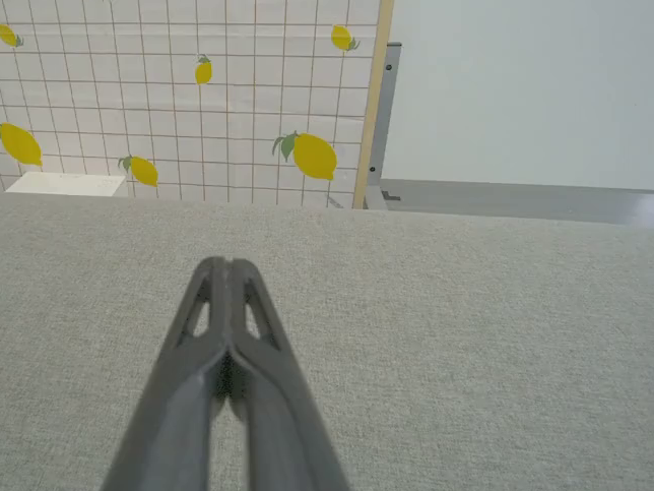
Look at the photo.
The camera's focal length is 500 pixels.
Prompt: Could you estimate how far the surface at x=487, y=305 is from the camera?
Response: 35.6 centimetres

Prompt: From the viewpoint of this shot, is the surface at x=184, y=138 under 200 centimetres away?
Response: yes

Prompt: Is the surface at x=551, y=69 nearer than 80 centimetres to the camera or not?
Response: no

